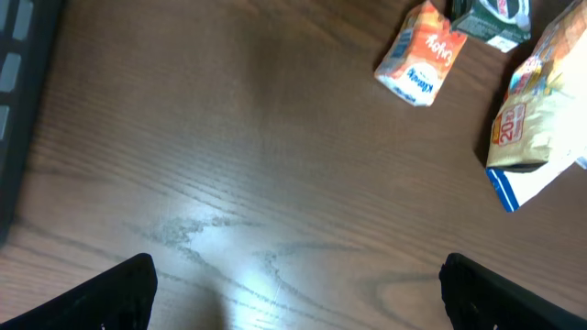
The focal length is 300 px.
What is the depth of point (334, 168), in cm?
28.8
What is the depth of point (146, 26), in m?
0.249
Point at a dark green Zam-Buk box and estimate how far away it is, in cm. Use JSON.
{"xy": [490, 19], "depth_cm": 23.8}
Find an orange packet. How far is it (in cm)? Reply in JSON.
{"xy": [413, 70], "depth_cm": 24.5}
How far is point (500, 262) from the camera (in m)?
0.326
